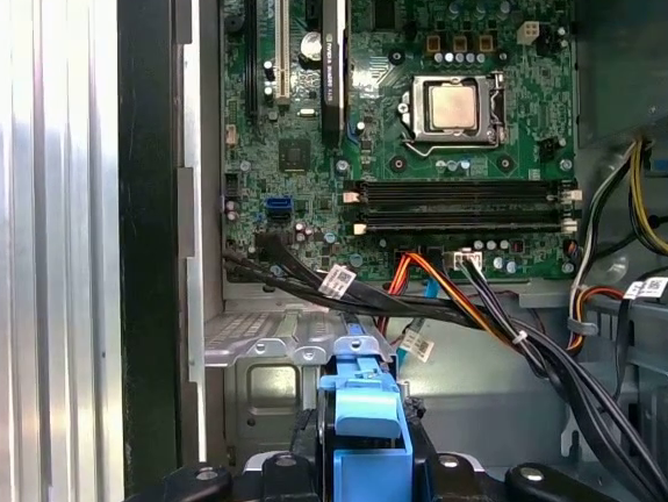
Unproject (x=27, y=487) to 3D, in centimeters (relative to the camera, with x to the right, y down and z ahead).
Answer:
(-22.1, 17.0, 32.6)

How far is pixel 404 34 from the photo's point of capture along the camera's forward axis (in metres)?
0.316

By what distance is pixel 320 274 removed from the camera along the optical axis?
0.254 m

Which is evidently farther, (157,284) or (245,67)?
(245,67)

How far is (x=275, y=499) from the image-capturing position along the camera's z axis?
9.2 cm

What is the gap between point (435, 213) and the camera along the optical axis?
0.309m

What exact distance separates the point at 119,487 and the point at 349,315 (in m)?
0.221

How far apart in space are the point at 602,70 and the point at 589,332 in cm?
17.4

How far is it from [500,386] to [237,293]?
203 millimetres

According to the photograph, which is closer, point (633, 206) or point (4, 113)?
point (633, 206)

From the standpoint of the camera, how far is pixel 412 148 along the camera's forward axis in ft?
1.032

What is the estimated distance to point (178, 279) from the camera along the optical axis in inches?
6.19

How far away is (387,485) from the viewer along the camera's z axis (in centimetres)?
11.7

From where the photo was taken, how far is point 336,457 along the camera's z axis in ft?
0.389

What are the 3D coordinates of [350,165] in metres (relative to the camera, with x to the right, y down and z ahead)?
(0.011, -0.058, 0.315)

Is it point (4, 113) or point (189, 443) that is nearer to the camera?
point (189, 443)

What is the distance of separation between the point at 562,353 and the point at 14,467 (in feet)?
1.243

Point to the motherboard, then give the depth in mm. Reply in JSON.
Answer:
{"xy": [424, 94], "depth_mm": 315}
